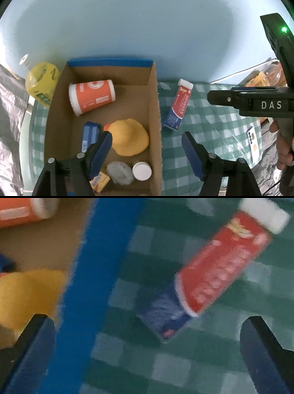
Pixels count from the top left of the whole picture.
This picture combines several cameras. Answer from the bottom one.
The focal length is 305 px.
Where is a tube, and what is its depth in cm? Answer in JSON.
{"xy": [219, 268], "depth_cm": 26.7}
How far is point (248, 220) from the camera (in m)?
0.269
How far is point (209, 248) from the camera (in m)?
0.270
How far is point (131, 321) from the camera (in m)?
0.296
